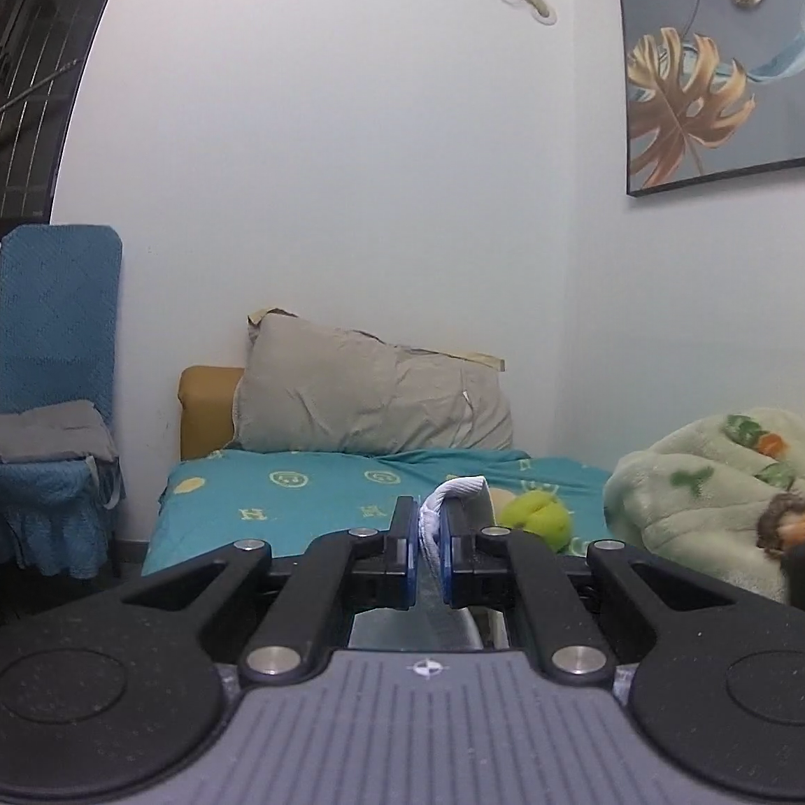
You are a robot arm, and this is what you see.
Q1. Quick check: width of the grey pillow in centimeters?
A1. 28.7

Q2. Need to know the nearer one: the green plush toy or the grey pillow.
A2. green plush toy

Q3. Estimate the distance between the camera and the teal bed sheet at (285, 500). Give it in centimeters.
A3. 86.0

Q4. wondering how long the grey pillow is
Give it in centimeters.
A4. 64.5

